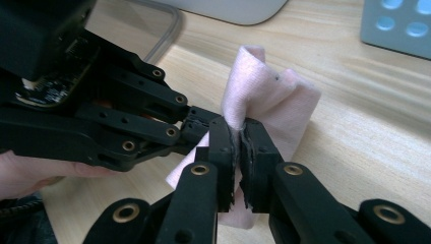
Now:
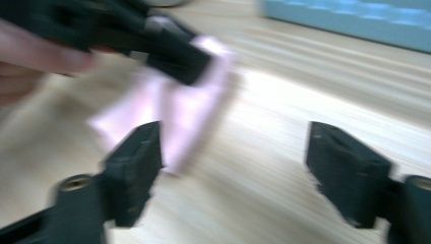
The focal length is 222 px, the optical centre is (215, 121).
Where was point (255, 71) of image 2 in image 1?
[351, 110]
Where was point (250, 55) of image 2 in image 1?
[345, 89]
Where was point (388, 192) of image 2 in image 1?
on the gripper
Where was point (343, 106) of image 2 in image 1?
out of view
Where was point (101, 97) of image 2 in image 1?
hidden
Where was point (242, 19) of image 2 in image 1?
[335, 45]
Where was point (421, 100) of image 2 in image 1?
out of view
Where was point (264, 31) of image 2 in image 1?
[363, 60]
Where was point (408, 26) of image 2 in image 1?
out of view
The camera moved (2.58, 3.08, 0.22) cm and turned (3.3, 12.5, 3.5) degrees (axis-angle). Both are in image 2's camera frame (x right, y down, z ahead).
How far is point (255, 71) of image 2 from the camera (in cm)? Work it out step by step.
Match in image 1: (351, 110)
Lens distortion: small
With the camera's turn undone = (351, 110) rotated by (-3.3, -12.5, -3.5) degrees = (291, 117)
Disparity in y = 117 - 71 = 46 px
Pixels from centre = 117 - 121 = -4 px
Depth = (focal length × move down - pixels from centre × move ahead) / disparity = (222 × 3.08 - (-4) × 0.22) / 46 = (683.76 - (-0.88)) / 46 = 684.64 / 46 = 14.9 cm
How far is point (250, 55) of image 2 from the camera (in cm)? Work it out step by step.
Match in image 1: (345, 89)
Lens distortion: small
With the camera's turn undone = (345, 89) rotated by (-3.3, -12.5, -3.5) degrees = (284, 99)
Disparity in y = 99 - 55 = 44 px
Pixels from centre = 99 - 121 = -22 px
Depth = (focal length × move down - pixels from centre × move ahead) / disparity = (222 × 3.08 - (-22) × 0.22) / 44 = (683.76 - (-4.84)) / 44 = 688.6 / 44 = 15.7 cm
